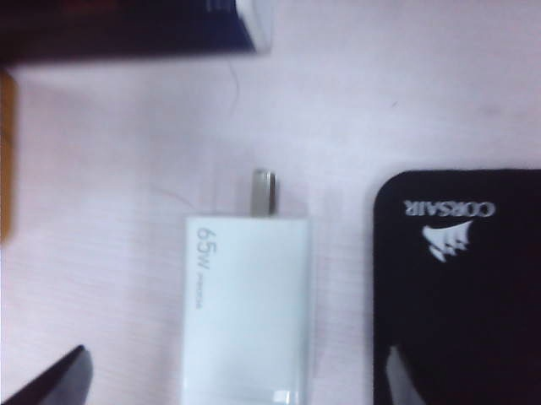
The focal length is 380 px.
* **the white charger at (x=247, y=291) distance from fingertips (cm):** 3.8
